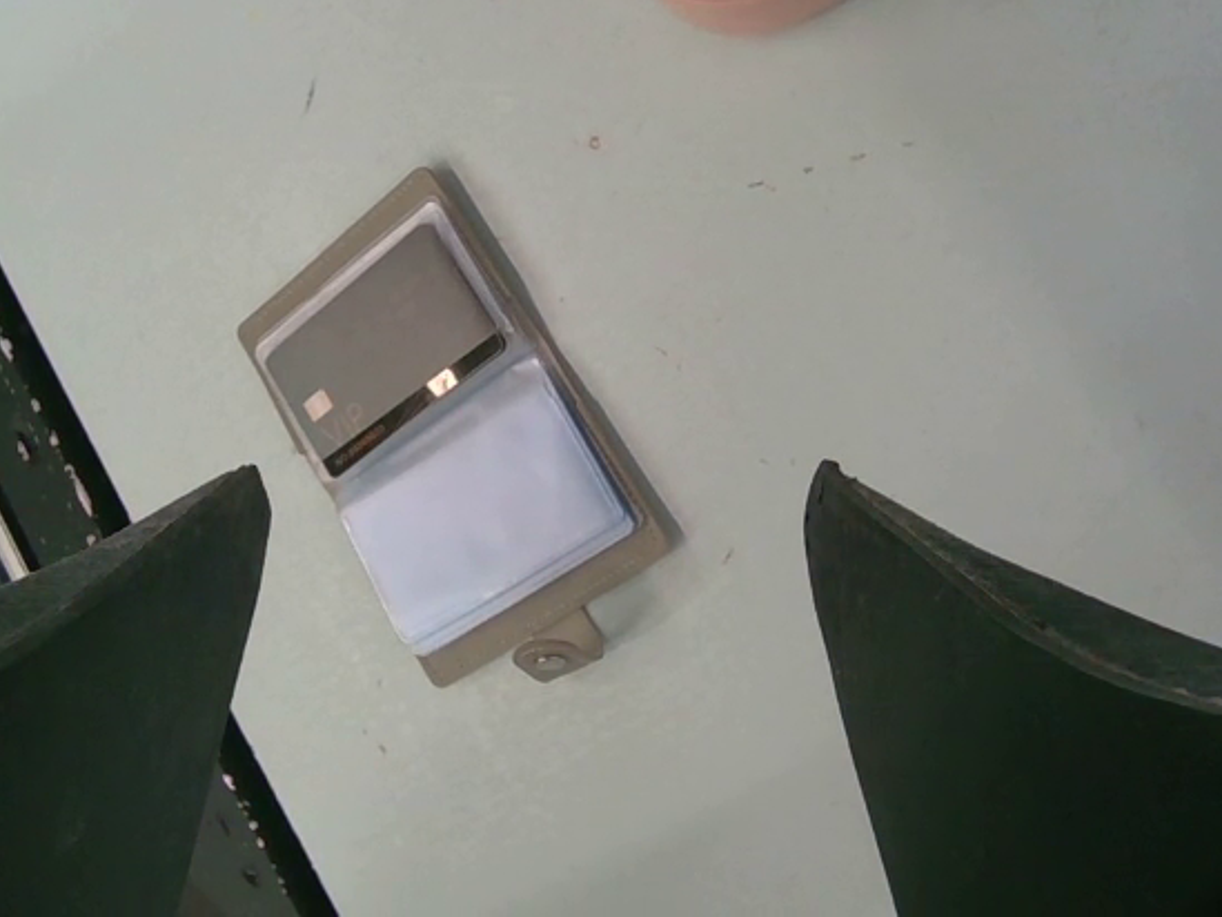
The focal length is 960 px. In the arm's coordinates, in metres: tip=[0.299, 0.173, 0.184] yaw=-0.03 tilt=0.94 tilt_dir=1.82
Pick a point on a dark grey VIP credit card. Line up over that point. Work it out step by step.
Dark grey VIP credit card: pixel (399, 337)
Where the gripper would land: (721, 433)
Gap right in the picture ≈ -0.111 m
Gap up in the picture ≈ 0.032 m
Picture right, in the arm's axes = (cos(yaw), sin(yaw)) = (cos(-0.03), sin(-0.03)) = (1.000, -0.030)
Picture up, in the arm's axes = (-sin(yaw), cos(yaw)) = (0.030, 1.000)
Move = gap right · picture right + gap up · picture up = -0.111 · (1.000, -0.030) + 0.032 · (0.030, 1.000) = (-0.110, 0.035) m
Goal = tip + move = (0.299, 0.173) + (-0.110, 0.035) = (0.189, 0.208) m
Distance to move = √((-0.110)² + 0.035²) = 0.115 m
Already lined up (within 0.02 m)? 0.115 ≥ 0.02, so no
